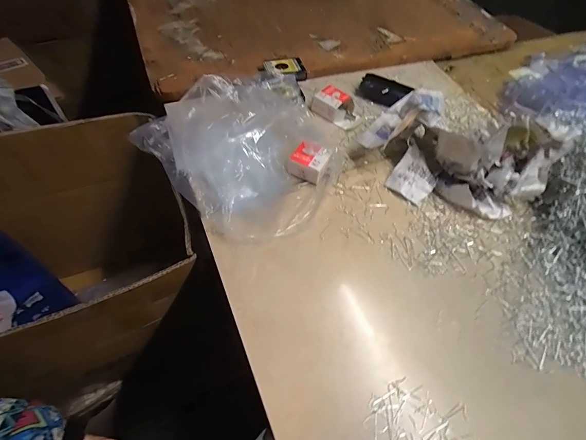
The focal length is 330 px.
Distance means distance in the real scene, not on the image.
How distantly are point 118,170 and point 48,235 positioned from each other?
0.844ft

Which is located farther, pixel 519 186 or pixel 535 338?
pixel 519 186

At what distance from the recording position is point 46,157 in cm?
57.7

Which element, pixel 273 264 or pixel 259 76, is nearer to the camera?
pixel 273 264

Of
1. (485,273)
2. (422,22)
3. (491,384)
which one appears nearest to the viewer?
(491,384)

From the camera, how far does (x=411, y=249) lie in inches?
17.88

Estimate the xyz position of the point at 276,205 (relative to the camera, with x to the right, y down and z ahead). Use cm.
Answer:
(-2.4, -2.1, 46.9)

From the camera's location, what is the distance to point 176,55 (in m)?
0.65

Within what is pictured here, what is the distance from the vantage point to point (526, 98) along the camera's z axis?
2.109 feet

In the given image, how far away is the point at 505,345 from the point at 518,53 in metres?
0.75

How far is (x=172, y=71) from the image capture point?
626 millimetres

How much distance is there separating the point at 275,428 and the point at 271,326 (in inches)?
4.01

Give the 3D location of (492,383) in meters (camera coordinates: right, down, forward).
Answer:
(0.221, 0.182, 0.361)

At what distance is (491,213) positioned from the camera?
0.49m

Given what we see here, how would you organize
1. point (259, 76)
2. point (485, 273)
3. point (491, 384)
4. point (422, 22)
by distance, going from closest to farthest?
point (491, 384), point (485, 273), point (259, 76), point (422, 22)

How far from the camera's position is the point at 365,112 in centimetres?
61.6

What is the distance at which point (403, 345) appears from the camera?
1.246 feet

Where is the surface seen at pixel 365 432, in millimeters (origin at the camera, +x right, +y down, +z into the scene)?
(72, 211, 325)

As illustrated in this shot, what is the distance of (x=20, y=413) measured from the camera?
329mm

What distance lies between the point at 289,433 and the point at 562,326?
0.35m

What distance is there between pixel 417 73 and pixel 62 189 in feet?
2.53

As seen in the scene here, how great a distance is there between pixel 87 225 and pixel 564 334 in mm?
886
